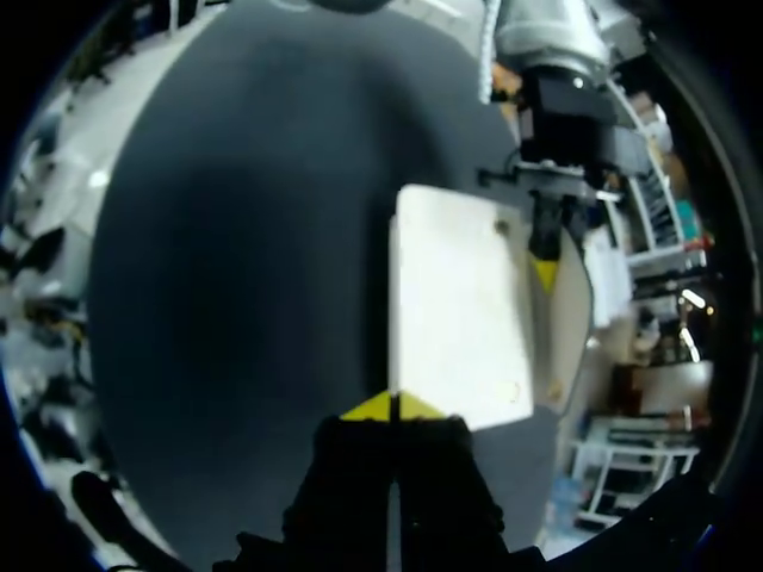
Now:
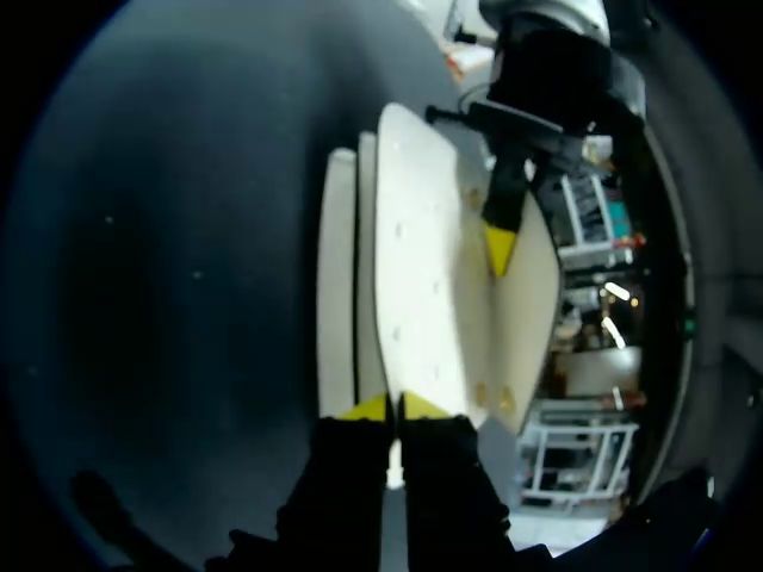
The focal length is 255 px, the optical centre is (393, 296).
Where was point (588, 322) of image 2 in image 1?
[666, 333]
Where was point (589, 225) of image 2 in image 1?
[660, 227]
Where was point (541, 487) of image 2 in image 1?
[598, 511]
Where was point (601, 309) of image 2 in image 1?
[679, 318]
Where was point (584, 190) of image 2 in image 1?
[652, 189]
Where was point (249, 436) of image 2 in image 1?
[287, 391]
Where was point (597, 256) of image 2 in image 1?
[671, 261]
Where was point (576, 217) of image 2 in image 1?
[647, 219]
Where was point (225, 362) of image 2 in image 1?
[278, 344]
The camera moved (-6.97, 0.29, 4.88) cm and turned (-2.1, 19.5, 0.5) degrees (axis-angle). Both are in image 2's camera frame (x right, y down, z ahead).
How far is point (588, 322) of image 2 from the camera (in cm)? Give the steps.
Match in image 1: (666, 333)
Lens distortion: too large to triangulate
Estimated depth ≈ 277.6 cm
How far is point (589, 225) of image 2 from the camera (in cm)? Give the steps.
Match in image 1: (660, 227)
Lens distortion: too large to triangulate
Estimated depth ≈ 190.0 cm
